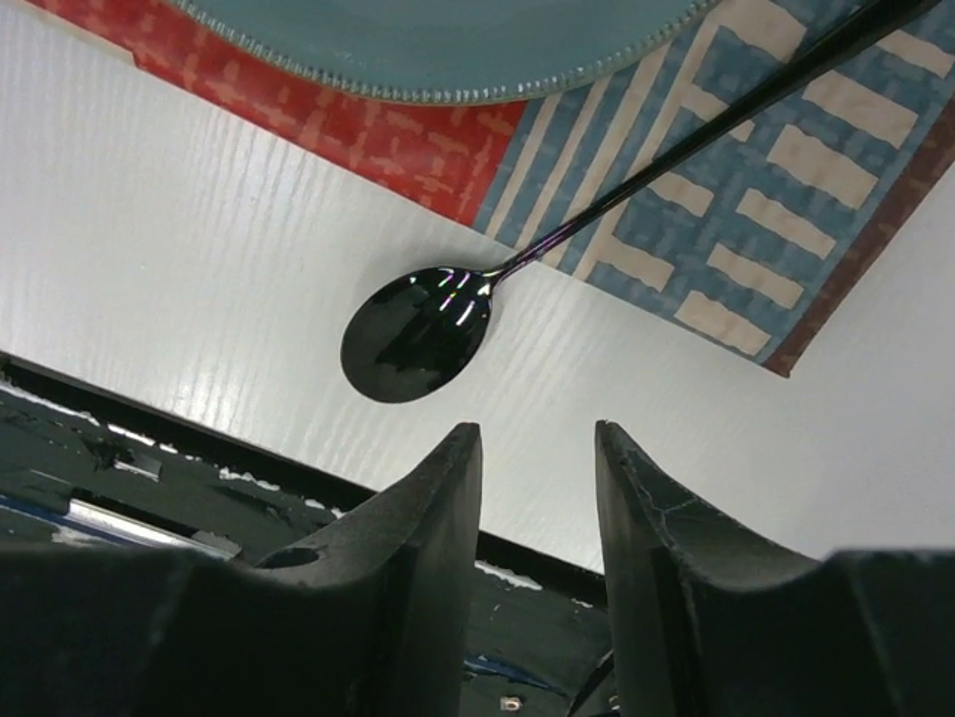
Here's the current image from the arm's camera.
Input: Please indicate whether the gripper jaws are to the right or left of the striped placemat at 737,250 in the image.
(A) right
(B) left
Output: B
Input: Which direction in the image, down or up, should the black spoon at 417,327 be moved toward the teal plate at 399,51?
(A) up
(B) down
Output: A
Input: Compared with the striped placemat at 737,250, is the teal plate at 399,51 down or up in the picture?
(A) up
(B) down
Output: A
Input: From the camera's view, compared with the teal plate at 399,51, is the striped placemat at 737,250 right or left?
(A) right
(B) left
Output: A
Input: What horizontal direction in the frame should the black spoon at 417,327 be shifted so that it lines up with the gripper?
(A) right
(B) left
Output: A
